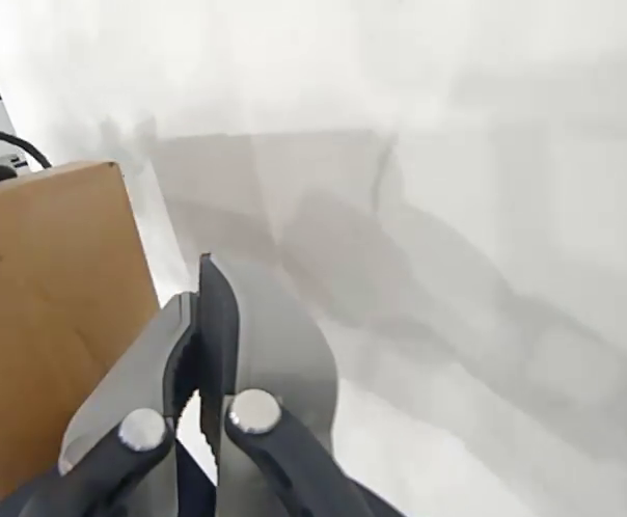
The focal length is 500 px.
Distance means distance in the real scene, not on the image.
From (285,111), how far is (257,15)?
26 mm

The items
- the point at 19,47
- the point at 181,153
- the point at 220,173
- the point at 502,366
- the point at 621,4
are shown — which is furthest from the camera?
the point at 19,47

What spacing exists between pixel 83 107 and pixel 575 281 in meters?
0.31

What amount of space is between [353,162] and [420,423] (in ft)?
0.25

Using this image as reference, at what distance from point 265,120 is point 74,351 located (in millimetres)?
94

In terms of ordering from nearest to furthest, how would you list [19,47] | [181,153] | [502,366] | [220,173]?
[502,366]
[220,173]
[181,153]
[19,47]

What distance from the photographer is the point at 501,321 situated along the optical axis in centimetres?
10.9

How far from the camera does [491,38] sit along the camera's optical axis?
3.46 inches

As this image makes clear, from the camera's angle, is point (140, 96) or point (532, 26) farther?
point (140, 96)

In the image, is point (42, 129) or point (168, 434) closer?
point (168, 434)

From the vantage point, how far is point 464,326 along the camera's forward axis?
0.12 metres

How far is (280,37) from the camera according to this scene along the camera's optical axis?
0.428ft

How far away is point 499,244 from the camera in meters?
0.10

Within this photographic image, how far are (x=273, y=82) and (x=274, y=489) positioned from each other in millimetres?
108

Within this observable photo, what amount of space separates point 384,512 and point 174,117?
0.18m

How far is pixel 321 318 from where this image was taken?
0.553ft

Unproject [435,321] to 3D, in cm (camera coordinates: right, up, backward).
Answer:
(2.8, -1.5, -12.5)

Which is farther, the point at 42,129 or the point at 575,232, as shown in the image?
the point at 42,129

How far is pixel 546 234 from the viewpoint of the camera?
0.09m

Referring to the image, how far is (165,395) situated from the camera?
0.09 m

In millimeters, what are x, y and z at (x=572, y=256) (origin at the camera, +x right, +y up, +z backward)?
(43, 0, -91)

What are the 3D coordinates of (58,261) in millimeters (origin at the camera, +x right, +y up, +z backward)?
(-80, 0, -144)

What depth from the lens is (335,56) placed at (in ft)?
0.39
